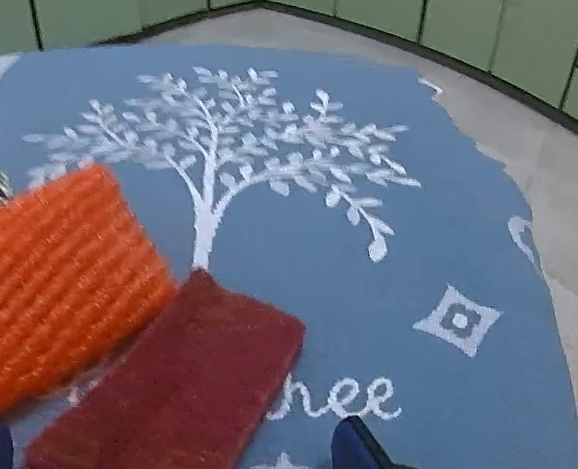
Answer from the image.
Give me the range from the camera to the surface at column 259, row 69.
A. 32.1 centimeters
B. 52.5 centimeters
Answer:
A
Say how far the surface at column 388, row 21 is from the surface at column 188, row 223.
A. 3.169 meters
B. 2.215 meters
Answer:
B
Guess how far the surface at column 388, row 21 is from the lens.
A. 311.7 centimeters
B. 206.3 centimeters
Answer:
B
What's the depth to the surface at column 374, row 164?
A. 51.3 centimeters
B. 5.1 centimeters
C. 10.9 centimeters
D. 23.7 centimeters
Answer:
D
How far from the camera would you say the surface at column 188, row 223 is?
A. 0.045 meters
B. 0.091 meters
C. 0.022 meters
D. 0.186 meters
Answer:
D
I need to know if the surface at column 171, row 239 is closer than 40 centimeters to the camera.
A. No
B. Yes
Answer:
B
